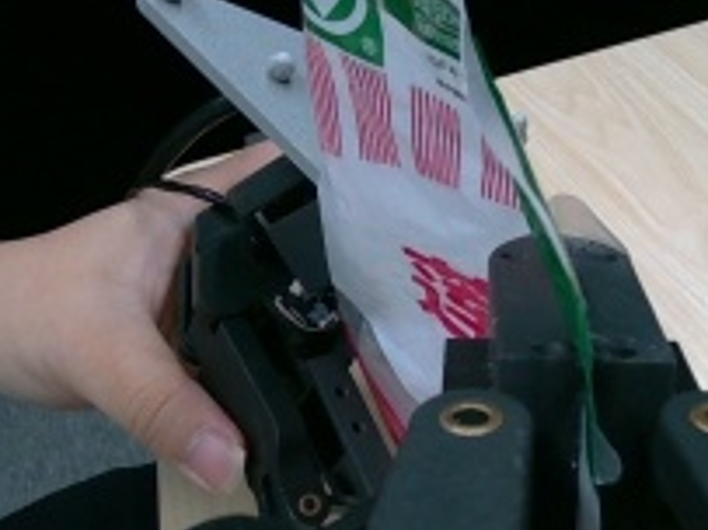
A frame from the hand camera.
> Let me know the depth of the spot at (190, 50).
About 6.3 inches.
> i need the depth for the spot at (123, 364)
About 8.2 inches.
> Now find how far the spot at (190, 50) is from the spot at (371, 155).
About 1.9 inches.
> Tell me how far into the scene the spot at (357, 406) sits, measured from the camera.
About 7.8 inches.
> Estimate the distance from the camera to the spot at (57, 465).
About 46.3 inches.
